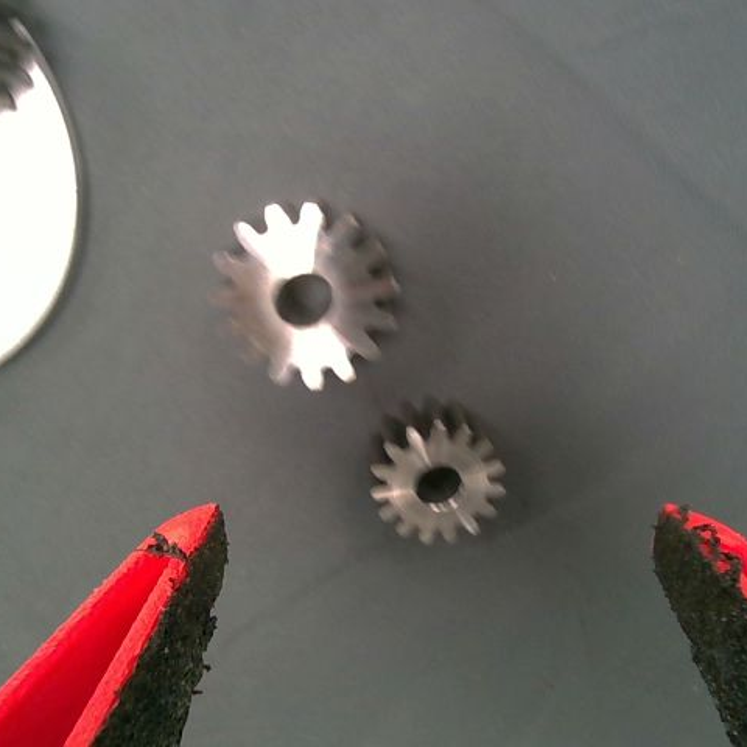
Question: Which one is more distant from the lens: the larger gear at x=304, y=298 or the smaller gear at x=436, y=480?
Answer: smaller gear

Question: The smaller gear at x=436, y=480: how wide, in millimetres? Number only.
Answer: 38

Question: Not the pixel distance, the real one: how far is the larger gear at x=304, y=298 from the smaller gear at x=436, y=480, in millimetres? Number only.
Answer: 73

